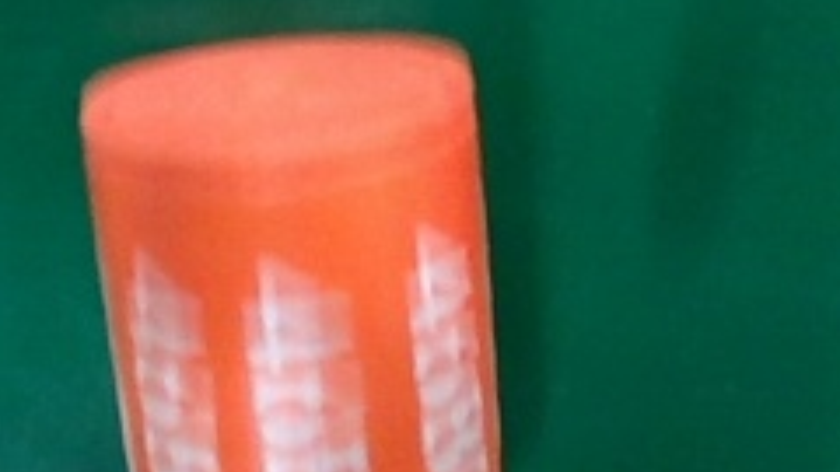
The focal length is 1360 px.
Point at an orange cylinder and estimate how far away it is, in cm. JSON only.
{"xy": [292, 239], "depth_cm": 13.4}
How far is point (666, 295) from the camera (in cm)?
19.2
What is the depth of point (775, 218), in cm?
19.0
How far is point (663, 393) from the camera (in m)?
0.195
